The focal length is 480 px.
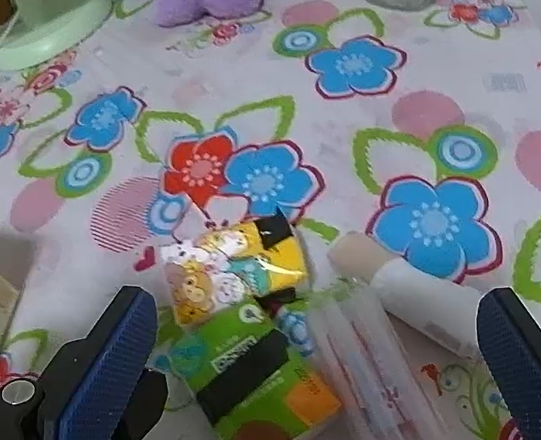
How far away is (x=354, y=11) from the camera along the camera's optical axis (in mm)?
431

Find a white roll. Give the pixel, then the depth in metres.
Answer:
(416, 295), 0.225 metres

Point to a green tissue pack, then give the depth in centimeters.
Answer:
[258, 373], 20.9 centimeters

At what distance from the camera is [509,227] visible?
25.7 centimetres

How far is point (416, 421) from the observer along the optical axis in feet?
0.602

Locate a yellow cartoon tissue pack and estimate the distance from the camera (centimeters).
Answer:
(235, 260), 24.9 centimeters

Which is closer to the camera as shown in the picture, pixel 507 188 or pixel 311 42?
pixel 507 188

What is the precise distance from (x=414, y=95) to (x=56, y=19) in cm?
44.2

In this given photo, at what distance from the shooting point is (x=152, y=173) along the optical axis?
337 millimetres

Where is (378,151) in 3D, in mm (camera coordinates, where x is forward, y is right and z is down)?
(311, 72, -45)

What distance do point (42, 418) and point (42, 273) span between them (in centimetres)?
25.4

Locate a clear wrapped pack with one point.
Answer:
(382, 380)

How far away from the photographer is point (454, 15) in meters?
0.403

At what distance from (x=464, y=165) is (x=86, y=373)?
0.271 metres

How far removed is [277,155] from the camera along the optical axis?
1.068 feet

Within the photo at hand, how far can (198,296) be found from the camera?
239mm

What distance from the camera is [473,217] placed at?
0.875 feet

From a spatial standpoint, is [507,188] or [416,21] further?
[416,21]

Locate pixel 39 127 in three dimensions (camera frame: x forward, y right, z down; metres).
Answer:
(0.407, -0.220, -0.081)

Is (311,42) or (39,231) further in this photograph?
(311,42)

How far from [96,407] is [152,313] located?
0.036 m
